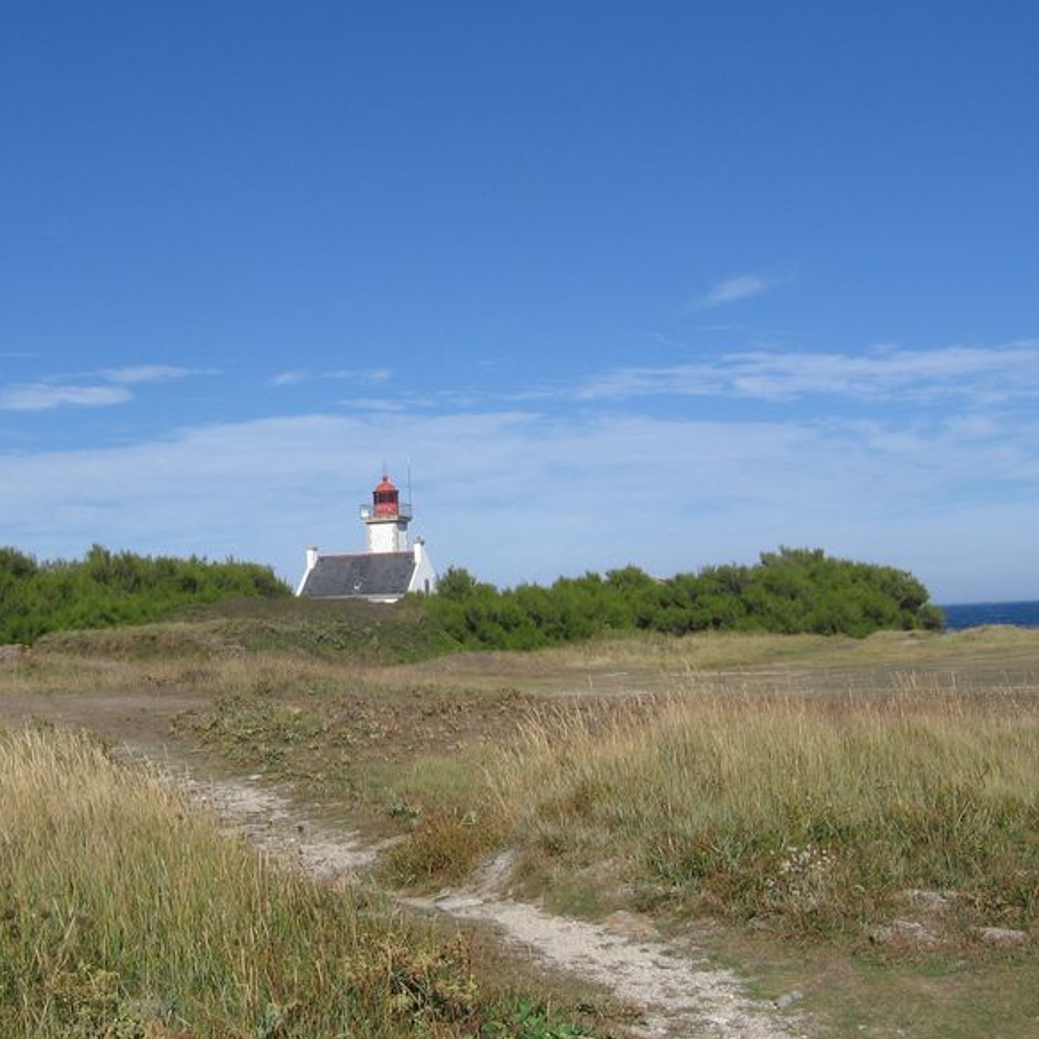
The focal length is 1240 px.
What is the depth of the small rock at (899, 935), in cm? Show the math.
Endpoints: (868, 935), (938, 935)
Physical size ≈ 37.7 cm
Apparent size = 938 - 868 = 70 px
Distance = focal length * physical size / apparent size = 1240 * 37.7 / 70 = 667.8 cm
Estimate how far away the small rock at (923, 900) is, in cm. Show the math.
Endpoints: (900, 895), (951, 905)
Physical size ≈ 29.0 cm
Apparent size = sqrt((951 - 900)^2 + (905 - 895)^2) = 52 px
Distance = focal length * physical size / apparent size = 1240 * 29.0 / 52 = 691.5 cm
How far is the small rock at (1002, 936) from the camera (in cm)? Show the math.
Endpoints: (977, 933), (1026, 939)
Physical size ≈ 25.6 cm
Apparent size = sqrt((1026 - 977)^2 + (939 - 933)^2) = 49 px
Distance = focal length * physical size / apparent size = 1240 * 25.6 / 49 = 647.8 cm
